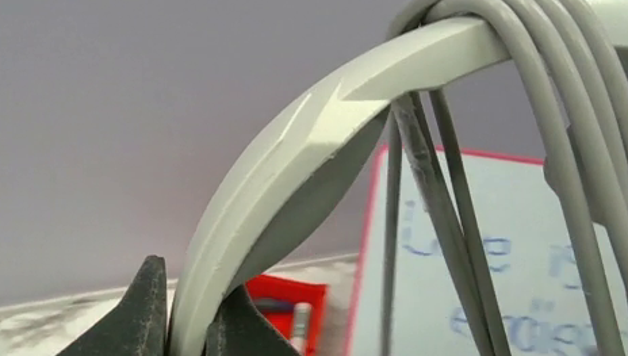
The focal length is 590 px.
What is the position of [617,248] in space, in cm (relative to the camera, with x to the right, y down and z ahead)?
(5.4, 1.3, 11.4)

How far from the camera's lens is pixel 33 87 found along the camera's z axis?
0.595m

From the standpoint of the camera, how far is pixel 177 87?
65.6cm

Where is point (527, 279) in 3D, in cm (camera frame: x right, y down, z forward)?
(24.1, 11.8, 71.5)

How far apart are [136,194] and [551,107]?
26.57 inches

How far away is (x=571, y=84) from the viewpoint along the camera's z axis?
0.112 metres

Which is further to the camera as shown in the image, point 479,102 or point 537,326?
point 479,102

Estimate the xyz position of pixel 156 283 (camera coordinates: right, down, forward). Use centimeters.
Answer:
(-3.2, 2.1, 11.5)

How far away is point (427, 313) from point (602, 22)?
62.3 centimetres

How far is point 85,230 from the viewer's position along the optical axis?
74.0cm

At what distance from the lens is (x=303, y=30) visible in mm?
667

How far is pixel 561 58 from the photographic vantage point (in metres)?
0.112

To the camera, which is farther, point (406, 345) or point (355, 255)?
point (355, 255)

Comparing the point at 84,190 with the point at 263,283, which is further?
the point at 263,283

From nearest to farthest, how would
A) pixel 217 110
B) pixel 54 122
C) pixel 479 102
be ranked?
pixel 54 122, pixel 217 110, pixel 479 102

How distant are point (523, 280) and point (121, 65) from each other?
0.517 meters

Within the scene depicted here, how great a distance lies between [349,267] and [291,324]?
0.150 meters

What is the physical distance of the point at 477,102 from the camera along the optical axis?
0.833 m

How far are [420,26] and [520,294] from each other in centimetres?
64.3

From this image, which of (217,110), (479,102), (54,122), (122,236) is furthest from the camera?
(479,102)

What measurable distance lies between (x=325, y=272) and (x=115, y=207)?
0.329m

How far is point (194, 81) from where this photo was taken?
66.0 centimetres

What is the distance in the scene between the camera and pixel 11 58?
568 millimetres
